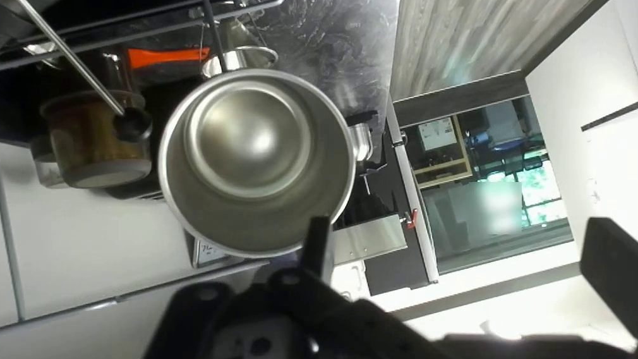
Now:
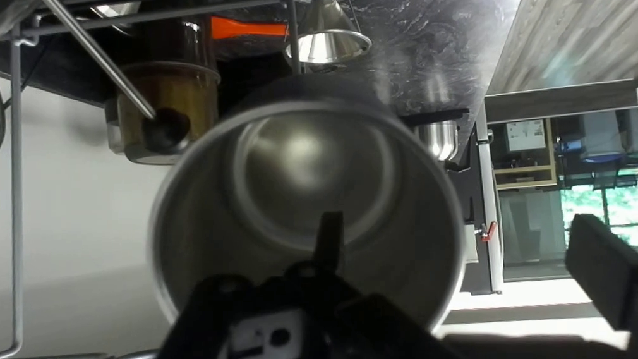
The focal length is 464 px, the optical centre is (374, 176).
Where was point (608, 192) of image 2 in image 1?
[520, 176]
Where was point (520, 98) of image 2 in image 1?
[426, 99]
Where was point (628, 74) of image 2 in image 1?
[516, 65]
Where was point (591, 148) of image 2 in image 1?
[497, 137]
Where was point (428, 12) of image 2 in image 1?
[323, 25]
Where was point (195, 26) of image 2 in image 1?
[115, 57]
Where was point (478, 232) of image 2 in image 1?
[403, 221]
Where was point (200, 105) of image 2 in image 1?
hidden
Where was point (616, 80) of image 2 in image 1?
[507, 72]
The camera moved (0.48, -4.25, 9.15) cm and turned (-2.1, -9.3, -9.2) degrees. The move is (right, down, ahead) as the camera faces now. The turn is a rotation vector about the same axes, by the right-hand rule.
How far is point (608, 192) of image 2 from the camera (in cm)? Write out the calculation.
Same point in image 1: (520, 176)
Lens distortion: small
Without the rotation = (520, 176) rotated by (2.1, 9.3, 9.2) degrees = (607, 190)
Shift in y = 190 - 192 = -2 px, too small to triangulate
Estimated depth ≈ 505.6 cm
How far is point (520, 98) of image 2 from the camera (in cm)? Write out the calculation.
Same point in image 1: (426, 99)
Lens distortion: small
Without the rotation = (426, 99) rotated by (2.1, 9.3, 9.2) degrees = (518, 94)
Shift in y = 94 - 98 = -4 px, too small to triangulate
Estimated depth ≈ 526.5 cm
